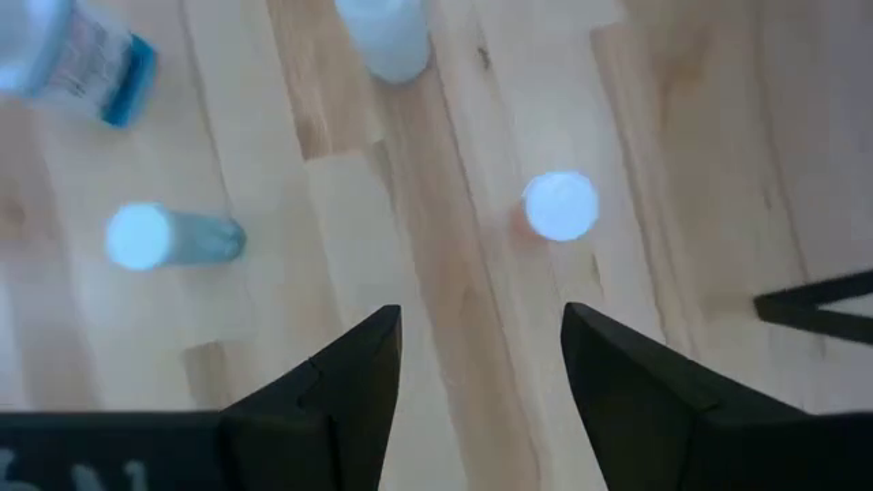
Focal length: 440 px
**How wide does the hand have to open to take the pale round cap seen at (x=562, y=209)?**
2.6 centimeters

